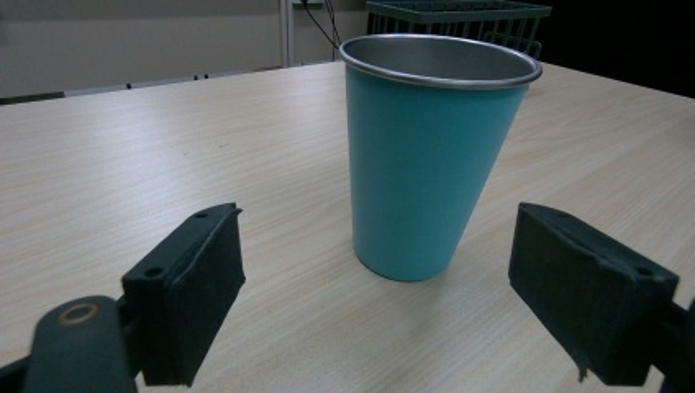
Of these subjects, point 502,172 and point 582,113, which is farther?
point 582,113

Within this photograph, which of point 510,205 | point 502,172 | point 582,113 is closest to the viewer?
point 510,205

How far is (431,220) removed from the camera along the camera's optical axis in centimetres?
16.8

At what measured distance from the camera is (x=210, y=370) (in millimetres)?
148

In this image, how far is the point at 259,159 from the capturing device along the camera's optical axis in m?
0.295

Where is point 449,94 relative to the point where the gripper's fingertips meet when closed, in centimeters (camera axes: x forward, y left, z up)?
(1.5, -2.7, 4.5)

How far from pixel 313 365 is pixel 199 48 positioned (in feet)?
5.537

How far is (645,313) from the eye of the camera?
0.209 ft

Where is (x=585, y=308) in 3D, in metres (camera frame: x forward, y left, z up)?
(0.073, -0.049, -0.023)

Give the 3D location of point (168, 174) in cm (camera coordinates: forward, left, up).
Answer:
(26.9, 13.7, 1.7)

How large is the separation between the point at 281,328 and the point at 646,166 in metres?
0.357

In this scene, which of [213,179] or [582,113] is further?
[582,113]

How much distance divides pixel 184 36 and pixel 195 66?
127mm

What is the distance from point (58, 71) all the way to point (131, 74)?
23.9 cm

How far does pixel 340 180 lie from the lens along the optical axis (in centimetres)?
27.5

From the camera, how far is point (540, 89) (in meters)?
0.514

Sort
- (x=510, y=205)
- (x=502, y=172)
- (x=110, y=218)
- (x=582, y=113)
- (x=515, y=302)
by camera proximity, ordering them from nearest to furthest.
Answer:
(x=515, y=302)
(x=110, y=218)
(x=510, y=205)
(x=502, y=172)
(x=582, y=113)

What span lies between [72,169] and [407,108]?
10.50 inches

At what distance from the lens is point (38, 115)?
1.126 ft

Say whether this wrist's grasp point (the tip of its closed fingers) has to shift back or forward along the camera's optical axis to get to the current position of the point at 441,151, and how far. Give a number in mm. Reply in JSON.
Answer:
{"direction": "forward", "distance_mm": 30}

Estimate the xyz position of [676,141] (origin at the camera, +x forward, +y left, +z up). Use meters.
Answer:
(0.376, -0.350, 0.059)

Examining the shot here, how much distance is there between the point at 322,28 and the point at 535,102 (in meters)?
1.557

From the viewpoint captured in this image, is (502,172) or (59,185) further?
(502,172)

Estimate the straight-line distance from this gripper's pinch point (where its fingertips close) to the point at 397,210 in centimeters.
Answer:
5.5

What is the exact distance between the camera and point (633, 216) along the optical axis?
0.257m

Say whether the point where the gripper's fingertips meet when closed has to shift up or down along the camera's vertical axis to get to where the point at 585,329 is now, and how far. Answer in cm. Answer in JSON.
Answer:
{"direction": "down", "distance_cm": 2.0}

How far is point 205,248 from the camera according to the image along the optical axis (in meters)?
0.077
